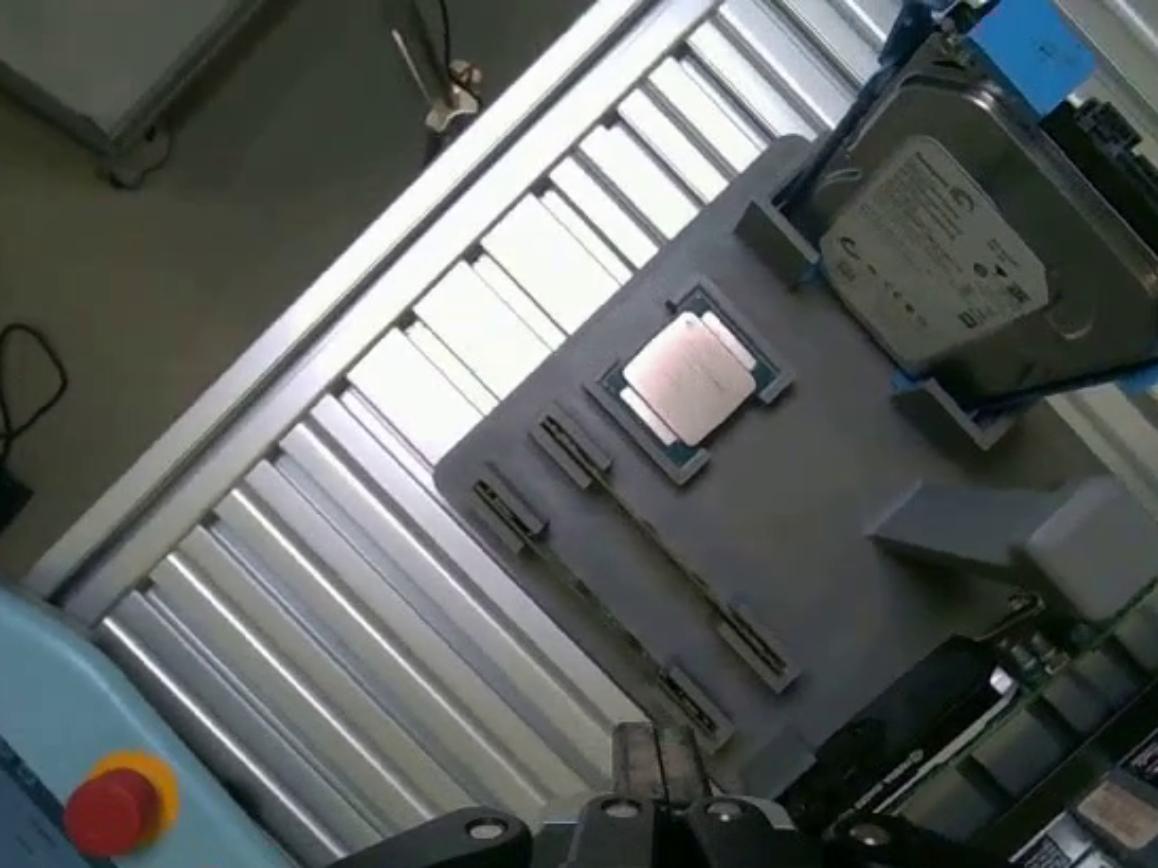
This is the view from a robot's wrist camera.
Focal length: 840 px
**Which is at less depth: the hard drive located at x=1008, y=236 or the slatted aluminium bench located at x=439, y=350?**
The hard drive.

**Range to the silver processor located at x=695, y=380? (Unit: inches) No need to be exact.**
13 in.

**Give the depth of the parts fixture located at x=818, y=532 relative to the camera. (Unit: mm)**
344 mm.

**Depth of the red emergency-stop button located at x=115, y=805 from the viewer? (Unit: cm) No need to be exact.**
30 cm.

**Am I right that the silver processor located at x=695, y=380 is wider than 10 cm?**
No.

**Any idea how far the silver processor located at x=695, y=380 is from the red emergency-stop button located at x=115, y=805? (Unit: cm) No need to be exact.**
27 cm.

